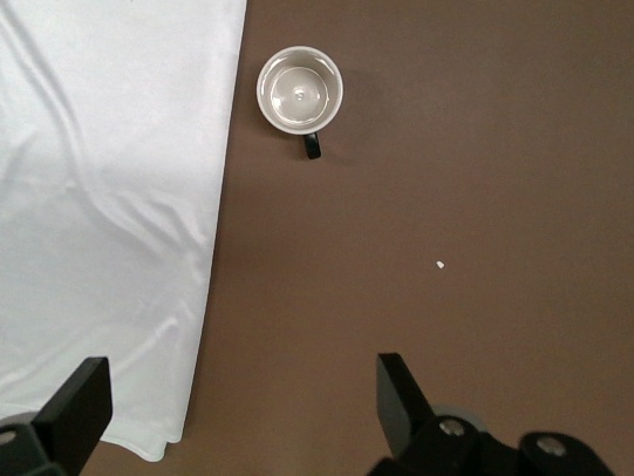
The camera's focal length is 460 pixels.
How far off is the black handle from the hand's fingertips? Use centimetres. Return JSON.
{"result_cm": 43.0}
